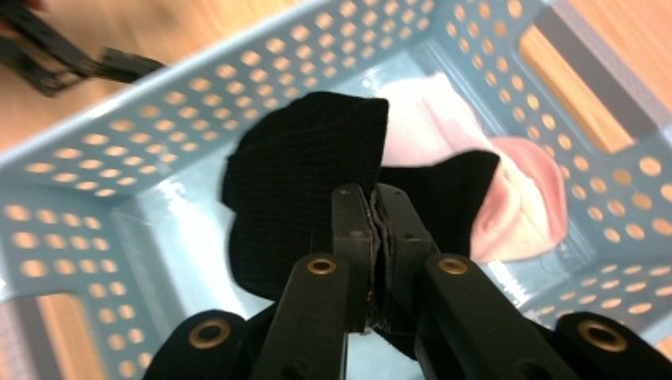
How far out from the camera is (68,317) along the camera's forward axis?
173 mm

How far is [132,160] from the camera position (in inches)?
8.04

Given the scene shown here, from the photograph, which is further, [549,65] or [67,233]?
[549,65]

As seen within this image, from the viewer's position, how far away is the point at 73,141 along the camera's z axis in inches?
6.65

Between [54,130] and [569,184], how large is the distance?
11.09 inches

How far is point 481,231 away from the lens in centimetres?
20.4

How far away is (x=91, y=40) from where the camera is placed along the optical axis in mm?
275

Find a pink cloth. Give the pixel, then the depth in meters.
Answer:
(525,197), 0.211 meters

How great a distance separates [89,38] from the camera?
10.83 inches

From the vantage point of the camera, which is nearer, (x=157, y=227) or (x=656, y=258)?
(x=656, y=258)

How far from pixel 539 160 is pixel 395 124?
9.4 cm

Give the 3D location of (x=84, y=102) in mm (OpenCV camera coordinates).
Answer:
(-189, -66, 258)

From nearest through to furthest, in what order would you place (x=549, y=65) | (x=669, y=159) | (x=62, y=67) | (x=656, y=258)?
(x=669, y=159)
(x=656, y=258)
(x=62, y=67)
(x=549, y=65)

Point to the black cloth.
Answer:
[303,176]

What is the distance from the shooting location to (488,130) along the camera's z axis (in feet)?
0.784

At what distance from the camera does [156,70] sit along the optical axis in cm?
23.3

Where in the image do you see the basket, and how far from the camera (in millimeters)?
[119, 151], 192 millimeters

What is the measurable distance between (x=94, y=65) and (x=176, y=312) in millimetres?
163

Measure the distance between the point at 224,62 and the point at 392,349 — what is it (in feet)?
0.624

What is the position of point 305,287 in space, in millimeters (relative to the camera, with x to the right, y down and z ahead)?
(-6, 19, 65)
